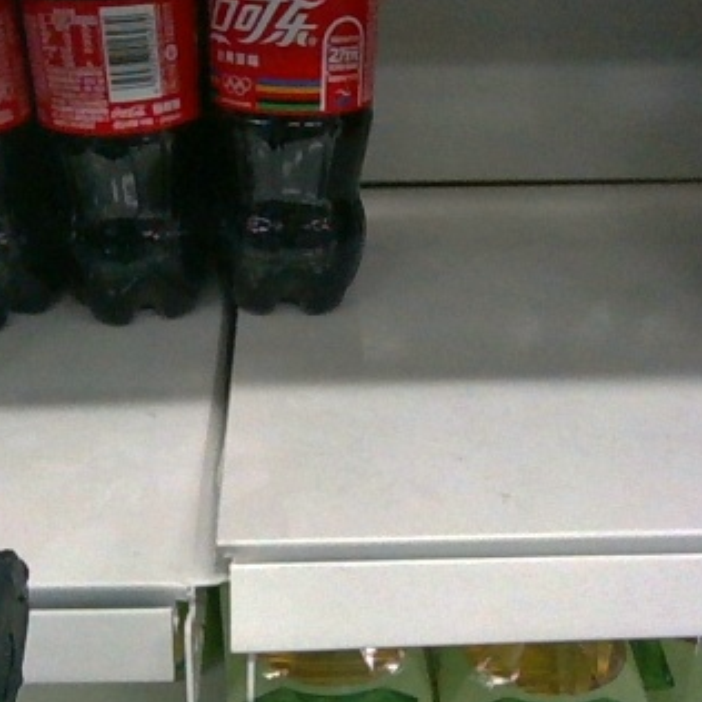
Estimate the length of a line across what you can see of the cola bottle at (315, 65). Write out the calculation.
True size ≈ 7.1 cm
Edges: (212, 65), (372, 65)
Size in pixels = 372 − 212 = 160 px
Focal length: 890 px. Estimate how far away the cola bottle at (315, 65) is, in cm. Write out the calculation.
Depth = focal length × true size / size in pixels = 890 × 7.1 / 160 = 39.5 cm
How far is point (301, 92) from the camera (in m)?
0.382
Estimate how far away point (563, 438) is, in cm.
35.3
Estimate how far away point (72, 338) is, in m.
0.438
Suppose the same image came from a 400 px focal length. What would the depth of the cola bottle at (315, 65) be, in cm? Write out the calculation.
Depth = focal length × true size / size in pixels = 400 × 7.1 / 160 = 17.8 cm
